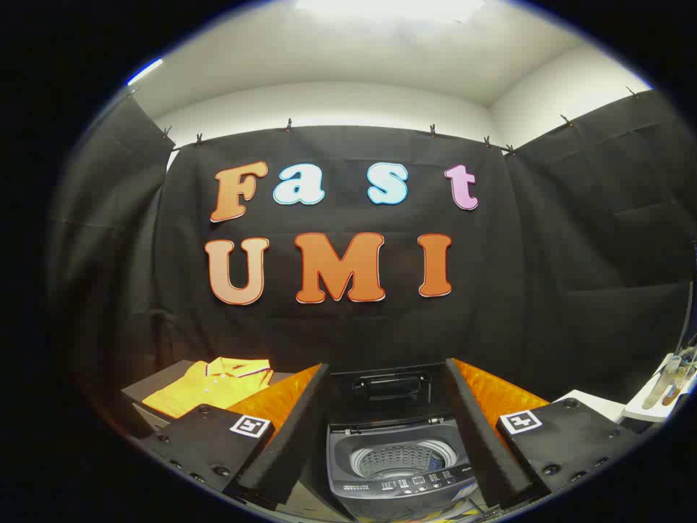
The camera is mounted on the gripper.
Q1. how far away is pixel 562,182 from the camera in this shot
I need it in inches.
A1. 29.8 inches

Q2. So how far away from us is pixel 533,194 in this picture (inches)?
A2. 37.9 inches

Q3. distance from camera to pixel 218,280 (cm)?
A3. 97.0 centimeters

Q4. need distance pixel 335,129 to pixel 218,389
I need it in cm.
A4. 141.1 centimeters

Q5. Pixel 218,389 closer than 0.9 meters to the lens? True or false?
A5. True

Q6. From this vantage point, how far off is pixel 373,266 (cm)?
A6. 100.7 centimeters

